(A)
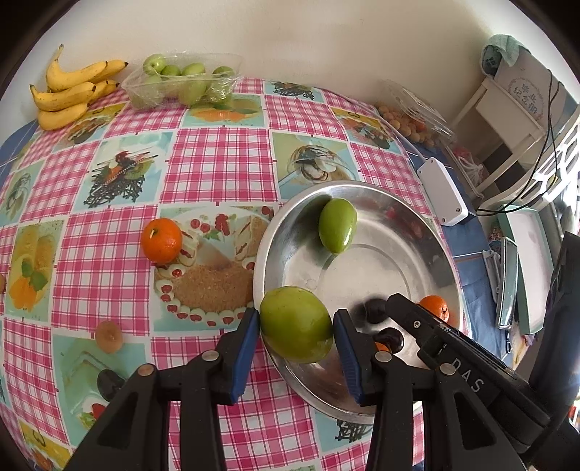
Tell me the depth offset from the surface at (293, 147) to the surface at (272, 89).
6.1 centimeters
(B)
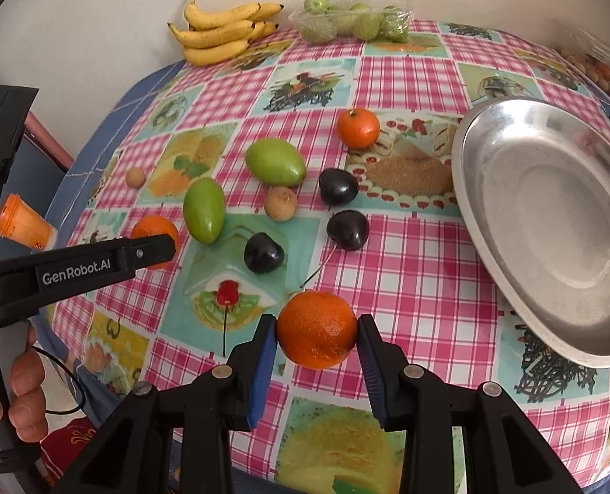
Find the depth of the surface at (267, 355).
9.3 centimeters
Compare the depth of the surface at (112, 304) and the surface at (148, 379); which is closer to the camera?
the surface at (148, 379)
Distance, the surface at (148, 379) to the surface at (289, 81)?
35.7 centimeters
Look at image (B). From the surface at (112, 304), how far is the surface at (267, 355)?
22.4 centimeters
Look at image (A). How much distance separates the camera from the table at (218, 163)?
22.2 centimeters
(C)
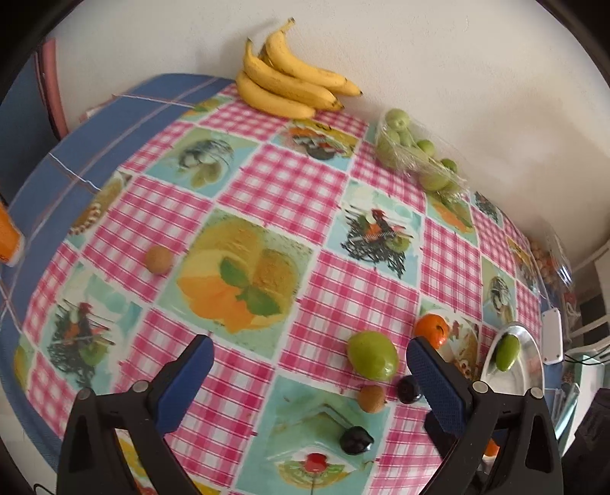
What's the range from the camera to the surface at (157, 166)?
23.0 centimeters
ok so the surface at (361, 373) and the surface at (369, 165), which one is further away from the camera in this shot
the surface at (369, 165)
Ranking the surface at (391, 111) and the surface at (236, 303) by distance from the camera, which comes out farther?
the surface at (391, 111)
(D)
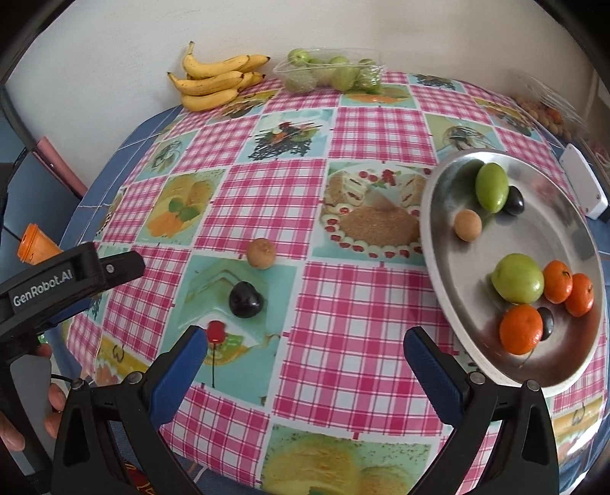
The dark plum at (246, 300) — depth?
16.5 centimeters
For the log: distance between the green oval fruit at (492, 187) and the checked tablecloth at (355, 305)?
16.3 centimeters
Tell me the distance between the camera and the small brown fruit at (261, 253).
17.8 centimeters
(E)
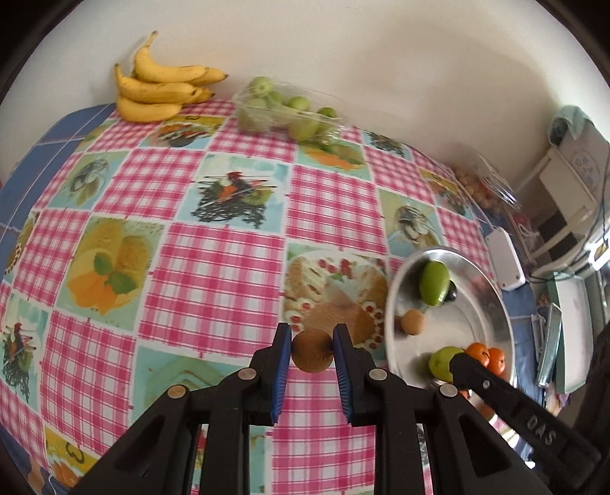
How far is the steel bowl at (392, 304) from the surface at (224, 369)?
15.3 centimeters
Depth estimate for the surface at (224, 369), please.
16.5 centimeters
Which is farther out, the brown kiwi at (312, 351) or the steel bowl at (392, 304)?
the steel bowl
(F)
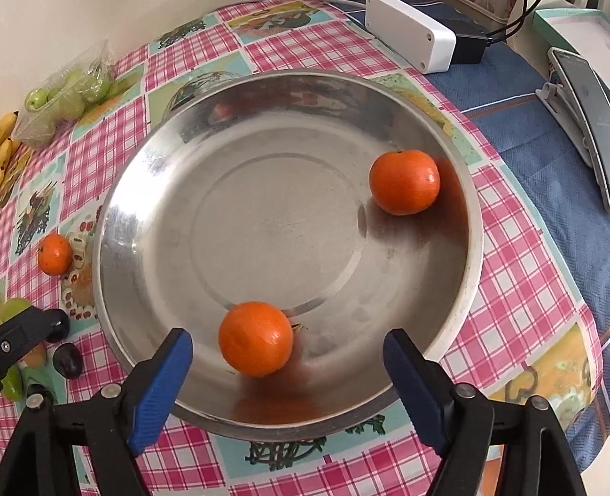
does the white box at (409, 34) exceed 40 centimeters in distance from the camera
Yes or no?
no
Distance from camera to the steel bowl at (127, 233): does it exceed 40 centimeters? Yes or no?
no
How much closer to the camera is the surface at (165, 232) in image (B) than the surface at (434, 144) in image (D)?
4.9 centimeters
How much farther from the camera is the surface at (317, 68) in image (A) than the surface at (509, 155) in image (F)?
15.5 centimeters
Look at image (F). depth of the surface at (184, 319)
16.0 centimeters
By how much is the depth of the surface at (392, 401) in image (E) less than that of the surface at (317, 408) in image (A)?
6.2 centimeters
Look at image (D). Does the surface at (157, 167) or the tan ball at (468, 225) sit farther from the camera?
the surface at (157, 167)
